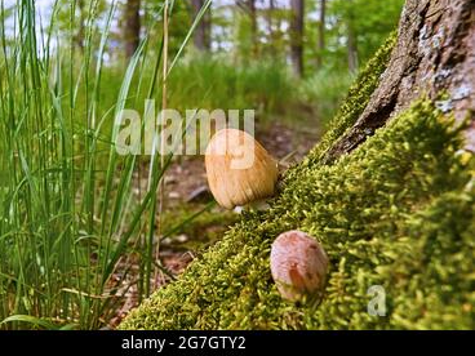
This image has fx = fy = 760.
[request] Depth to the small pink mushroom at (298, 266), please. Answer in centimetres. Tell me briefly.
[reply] The camera is separated from the small pink mushroom at (298, 266) by 22.4 centimetres.
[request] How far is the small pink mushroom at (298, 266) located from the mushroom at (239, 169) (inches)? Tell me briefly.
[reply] The distance from the small pink mushroom at (298, 266) to the mushroom at (239, 169) is 2.0 inches.
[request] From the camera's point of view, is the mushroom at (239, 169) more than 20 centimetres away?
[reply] Yes.
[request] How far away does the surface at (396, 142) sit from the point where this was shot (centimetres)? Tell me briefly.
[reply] The depth of the surface at (396, 142) is 23.6 centimetres.
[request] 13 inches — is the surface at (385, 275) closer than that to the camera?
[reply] Yes.
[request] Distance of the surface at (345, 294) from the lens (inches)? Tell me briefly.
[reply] From where the picture was taken, the surface at (345, 294) is about 8.7 inches away.
